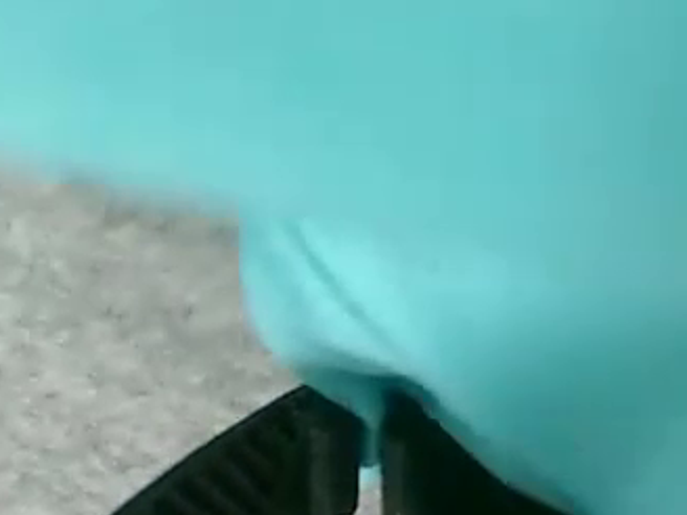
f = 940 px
Work out how far the spot at pixel (292, 463) is from the camera's viewpoint.
11.3 centimeters
Compute the depth of the spot at pixel (181, 15) in camera coordinates.
8.9 centimeters
Estimate depth: the spot at pixel (156, 292).
11.5 centimeters
Which one is closer to the lens, the spot at pixel (311, 476) or the spot at pixel (231, 45), in this image?
the spot at pixel (231, 45)
Report the depth value at the spot at pixel (160, 499).
10.4 centimeters
Guess how far the spot at pixel (244, 507) is from the lens.
10.4 centimeters
I need the actual distance from the spot at pixel (311, 476) to the spot at pixel (160, 499), not the on-screen one.
2.1 centimeters
How far are the spot at pixel (181, 15) and the spot at pixel (244, 507) from each other?
5.2 centimeters
